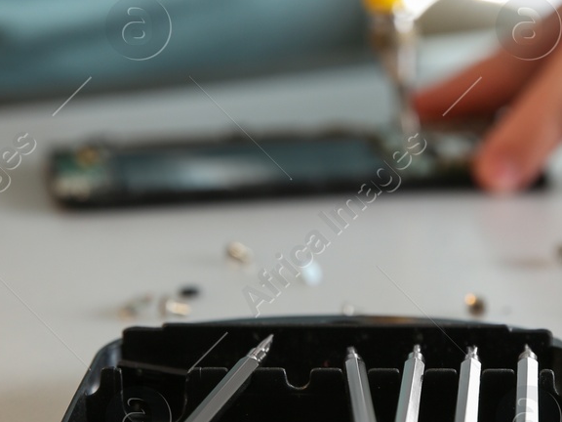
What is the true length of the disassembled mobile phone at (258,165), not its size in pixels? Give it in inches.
5.0

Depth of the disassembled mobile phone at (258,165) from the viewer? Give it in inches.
21.6

